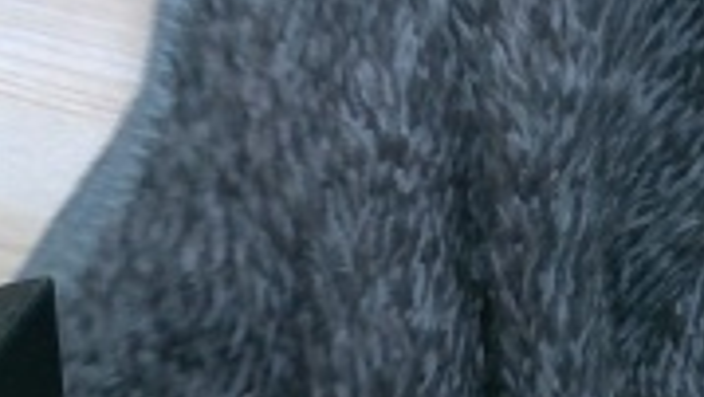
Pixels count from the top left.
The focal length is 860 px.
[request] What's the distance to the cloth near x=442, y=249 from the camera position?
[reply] About 12.2 centimetres.
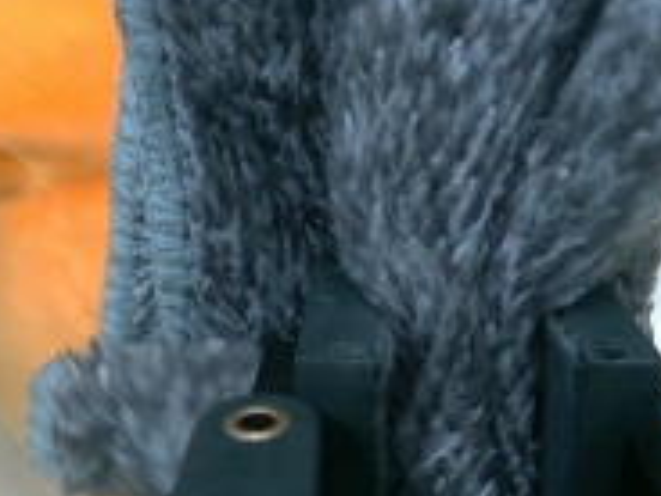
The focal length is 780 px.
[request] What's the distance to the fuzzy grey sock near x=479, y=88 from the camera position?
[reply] About 7.1 centimetres.
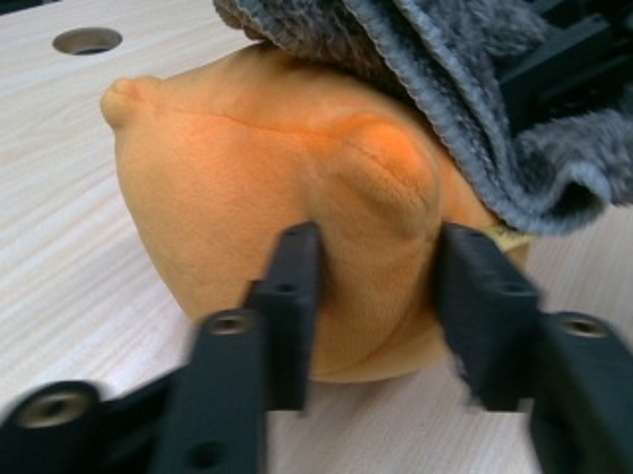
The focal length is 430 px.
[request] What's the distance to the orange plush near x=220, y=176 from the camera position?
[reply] About 11.2 centimetres.
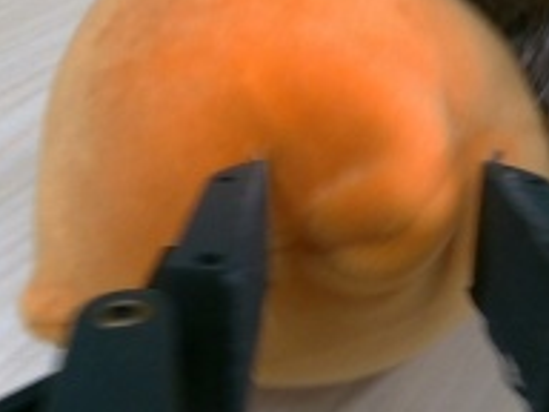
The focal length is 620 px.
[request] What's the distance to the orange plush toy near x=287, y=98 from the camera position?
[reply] About 10.7 centimetres.
